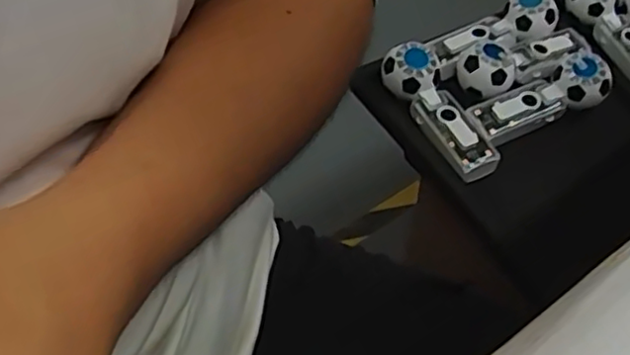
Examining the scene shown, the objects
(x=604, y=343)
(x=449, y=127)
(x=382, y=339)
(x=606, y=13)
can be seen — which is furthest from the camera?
(x=606, y=13)

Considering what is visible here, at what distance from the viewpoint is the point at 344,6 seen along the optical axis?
33.2 cm

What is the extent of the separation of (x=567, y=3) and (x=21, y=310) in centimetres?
79.2

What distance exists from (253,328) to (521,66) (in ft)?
1.641

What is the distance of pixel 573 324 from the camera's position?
217 millimetres

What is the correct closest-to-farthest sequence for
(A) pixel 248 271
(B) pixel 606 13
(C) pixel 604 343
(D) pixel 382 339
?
1. (C) pixel 604 343
2. (A) pixel 248 271
3. (D) pixel 382 339
4. (B) pixel 606 13

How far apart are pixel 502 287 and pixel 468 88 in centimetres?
22.9

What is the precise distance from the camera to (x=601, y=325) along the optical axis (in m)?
0.213

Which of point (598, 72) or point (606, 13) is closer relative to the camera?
point (598, 72)

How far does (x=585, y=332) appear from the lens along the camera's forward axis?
8.32 inches

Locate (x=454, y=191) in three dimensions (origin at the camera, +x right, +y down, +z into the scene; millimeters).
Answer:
(137, 14, 656)

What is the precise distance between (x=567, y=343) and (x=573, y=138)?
555 millimetres

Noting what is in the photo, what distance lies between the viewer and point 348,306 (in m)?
0.558

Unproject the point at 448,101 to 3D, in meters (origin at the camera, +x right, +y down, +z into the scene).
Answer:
(0.141, -0.080, 0.706)

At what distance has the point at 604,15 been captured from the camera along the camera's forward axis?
0.798 m

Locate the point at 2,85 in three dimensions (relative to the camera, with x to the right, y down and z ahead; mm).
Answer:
(-92, -27, 212)

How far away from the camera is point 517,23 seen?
78.0 centimetres

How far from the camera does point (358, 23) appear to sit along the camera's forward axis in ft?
1.117

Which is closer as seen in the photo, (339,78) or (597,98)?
(339,78)

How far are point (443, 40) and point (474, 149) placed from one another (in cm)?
17.1

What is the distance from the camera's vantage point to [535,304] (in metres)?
0.591

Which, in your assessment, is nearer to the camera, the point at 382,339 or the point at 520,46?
the point at 382,339

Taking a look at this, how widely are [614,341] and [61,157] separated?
7.96 inches
